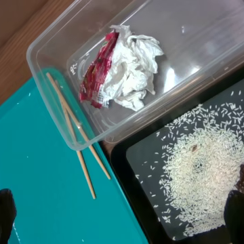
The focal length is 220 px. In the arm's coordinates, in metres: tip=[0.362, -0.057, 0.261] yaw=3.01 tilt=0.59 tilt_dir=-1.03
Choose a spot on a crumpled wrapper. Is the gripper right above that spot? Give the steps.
Crumpled wrapper: pixel (120, 64)
Where the gripper would land: (185, 147)
Error right in the picture ≈ -0.090 m
Error up in the picture ≈ 0.127 m
Picture right, in the arm's axes = (cos(yaw), sin(yaw)) = (cos(3.01), sin(3.01)) = (-0.991, 0.131)
Picture up, in the arm's axes = (-sin(yaw), cos(yaw)) = (-0.131, -0.991)
Move = error right × picture right + error up × picture up = -0.090 × (-0.991, 0.131) + 0.127 × (-0.131, -0.991) = (0.073, -0.138) m
Goal = tip + move = (0.362, -0.057) + (0.073, -0.138) = (0.435, -0.195) m
Length of the move = √(0.073² + (-0.138)²) = 0.156 m
Lined up (within 0.02 m)? 0.156 ≥ 0.02, so no
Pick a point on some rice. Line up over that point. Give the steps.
Rice: pixel (201, 169)
Where the gripper would land: (185, 147)
Error right in the picture ≈ 0.023 m
Error up in the picture ≈ -0.031 m
Picture right, in the arm's axes = (cos(yaw), sin(yaw)) = (cos(3.01), sin(3.01)) = (-0.991, 0.131)
Picture up, in the arm's axes = (-sin(yaw), cos(yaw)) = (-0.131, -0.991)
Move = error right × picture right + error up × picture up = 0.023 × (-0.991, 0.131) + (-0.031) × (-0.131, -0.991) = (-0.019, 0.034) m
Goal = tip + move = (0.362, -0.057) + (-0.019, 0.034) = (0.343, -0.023) m
Length of the move = √((-0.019)² + 0.034²) = 0.039 m
Lined up before moving (within 0.02 m)? 0.039 ≥ 0.02, so no
